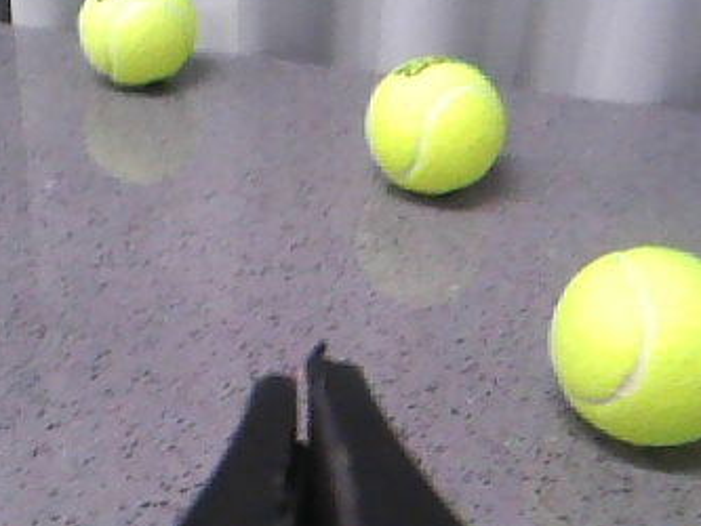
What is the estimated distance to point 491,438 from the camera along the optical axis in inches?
14.28

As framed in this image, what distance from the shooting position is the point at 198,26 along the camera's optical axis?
615 millimetres

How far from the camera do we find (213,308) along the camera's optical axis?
0.418m

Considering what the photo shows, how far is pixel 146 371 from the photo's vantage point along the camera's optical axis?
1.248ft

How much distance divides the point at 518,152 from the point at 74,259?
0.252 metres

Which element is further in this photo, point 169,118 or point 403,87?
point 169,118

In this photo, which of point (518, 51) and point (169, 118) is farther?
point (518, 51)

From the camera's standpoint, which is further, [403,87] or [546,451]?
[403,87]

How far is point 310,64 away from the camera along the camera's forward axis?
0.680 m

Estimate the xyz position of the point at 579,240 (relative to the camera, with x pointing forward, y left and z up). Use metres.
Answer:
(0.485, -0.106, 0.011)

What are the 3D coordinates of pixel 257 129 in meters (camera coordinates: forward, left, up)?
(0.569, 0.052, 0.074)

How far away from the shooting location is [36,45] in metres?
0.661

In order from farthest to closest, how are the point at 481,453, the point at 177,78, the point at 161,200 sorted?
the point at 177,78
the point at 161,200
the point at 481,453

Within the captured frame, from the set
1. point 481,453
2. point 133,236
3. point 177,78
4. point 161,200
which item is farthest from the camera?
point 177,78

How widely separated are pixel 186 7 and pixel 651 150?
0.279 m

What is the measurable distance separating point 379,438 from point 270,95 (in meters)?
0.529

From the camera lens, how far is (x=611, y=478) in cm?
35.1

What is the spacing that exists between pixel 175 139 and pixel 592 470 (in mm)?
296

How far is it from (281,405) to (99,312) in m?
0.318

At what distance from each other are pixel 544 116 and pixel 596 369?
0.293 metres

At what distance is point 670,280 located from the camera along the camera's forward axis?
1.142ft

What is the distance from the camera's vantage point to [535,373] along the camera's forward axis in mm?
396

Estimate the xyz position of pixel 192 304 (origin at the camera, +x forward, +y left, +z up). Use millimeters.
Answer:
(420, 64, -17)
